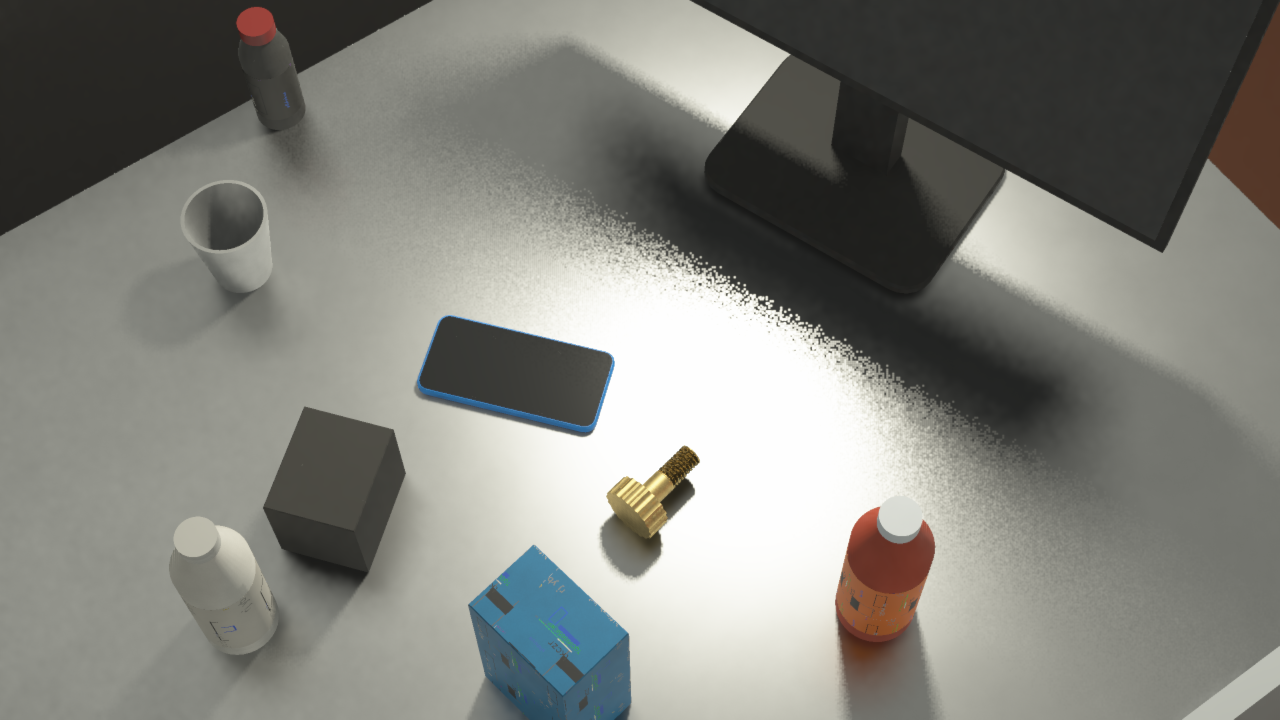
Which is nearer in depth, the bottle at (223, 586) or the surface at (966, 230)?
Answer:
bottle at (223, 586)
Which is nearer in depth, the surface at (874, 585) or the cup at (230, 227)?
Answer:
surface at (874, 585)
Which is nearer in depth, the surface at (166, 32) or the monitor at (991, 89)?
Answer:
monitor at (991, 89)
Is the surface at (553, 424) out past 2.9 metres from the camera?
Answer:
No.
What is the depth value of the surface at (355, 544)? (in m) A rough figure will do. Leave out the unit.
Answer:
1.4
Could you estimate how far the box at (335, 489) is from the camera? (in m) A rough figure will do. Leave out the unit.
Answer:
1.4
